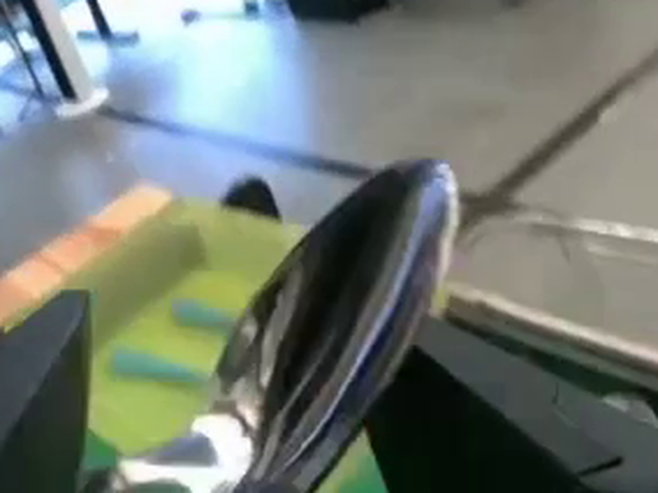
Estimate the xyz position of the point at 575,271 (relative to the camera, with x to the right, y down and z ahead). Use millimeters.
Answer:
(521, 51, 1797)

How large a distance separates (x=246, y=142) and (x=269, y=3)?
1593 mm

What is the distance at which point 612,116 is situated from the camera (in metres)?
2.310

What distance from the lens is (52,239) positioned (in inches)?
100.09

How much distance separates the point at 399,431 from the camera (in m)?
0.096

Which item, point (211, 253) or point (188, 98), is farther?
point (188, 98)

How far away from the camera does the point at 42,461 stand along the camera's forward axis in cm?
7.4

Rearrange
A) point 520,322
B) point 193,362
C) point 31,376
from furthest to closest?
point 193,362, point 520,322, point 31,376

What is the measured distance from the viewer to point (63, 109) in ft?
11.916

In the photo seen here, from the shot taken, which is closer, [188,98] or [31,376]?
[31,376]

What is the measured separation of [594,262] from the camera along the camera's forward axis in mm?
1814

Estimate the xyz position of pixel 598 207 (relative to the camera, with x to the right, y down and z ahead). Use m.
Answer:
(0.634, -0.101, 1.995)

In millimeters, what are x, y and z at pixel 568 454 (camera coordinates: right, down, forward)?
(19, 17, 70)

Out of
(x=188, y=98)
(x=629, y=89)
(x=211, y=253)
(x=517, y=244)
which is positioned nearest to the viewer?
(x=211, y=253)

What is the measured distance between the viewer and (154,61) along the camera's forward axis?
3.866 meters

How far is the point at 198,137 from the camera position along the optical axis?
9.563 feet

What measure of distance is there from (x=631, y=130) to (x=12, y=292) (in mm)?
1931

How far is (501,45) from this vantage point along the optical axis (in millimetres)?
2882

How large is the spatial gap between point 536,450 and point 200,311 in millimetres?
529

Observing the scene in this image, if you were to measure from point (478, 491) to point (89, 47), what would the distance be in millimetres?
4724

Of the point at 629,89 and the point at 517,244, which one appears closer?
the point at 517,244

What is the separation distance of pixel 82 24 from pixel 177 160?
2195mm

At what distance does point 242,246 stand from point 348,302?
1.646 ft
